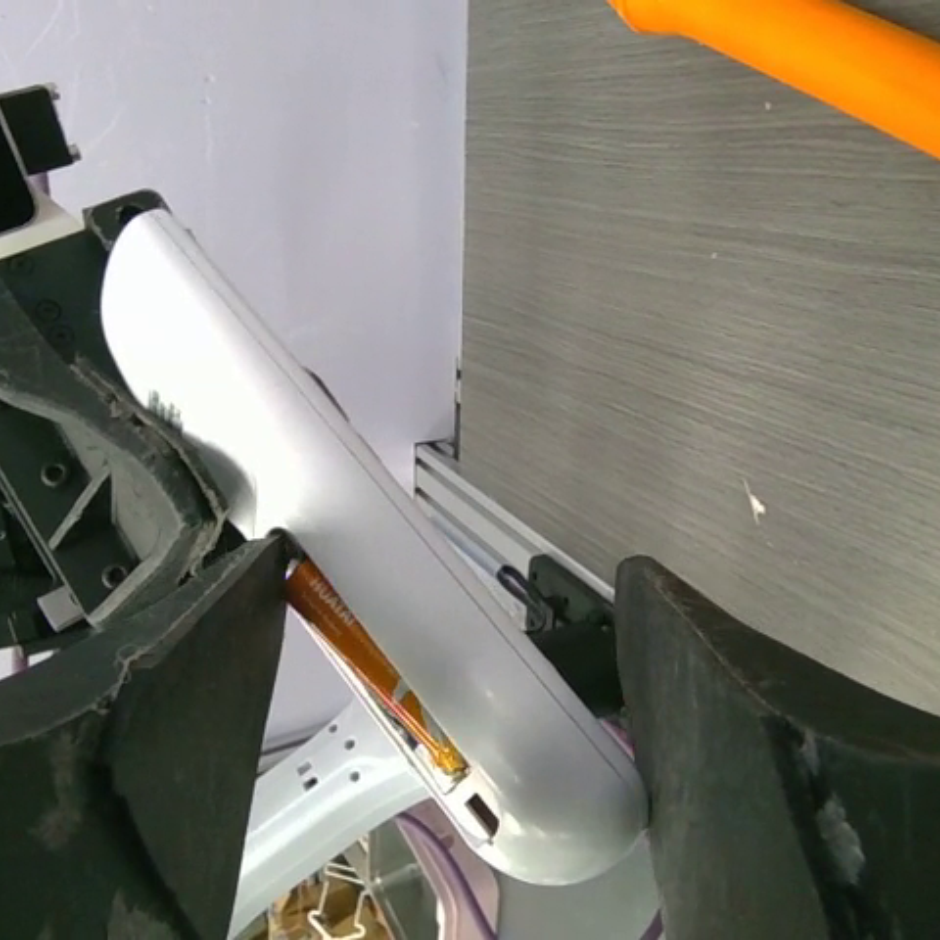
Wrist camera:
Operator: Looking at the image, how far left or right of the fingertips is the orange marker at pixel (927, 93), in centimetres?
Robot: 15.9 right
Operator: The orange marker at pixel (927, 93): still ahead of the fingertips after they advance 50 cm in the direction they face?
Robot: no
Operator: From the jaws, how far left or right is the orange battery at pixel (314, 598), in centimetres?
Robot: 2.3 left
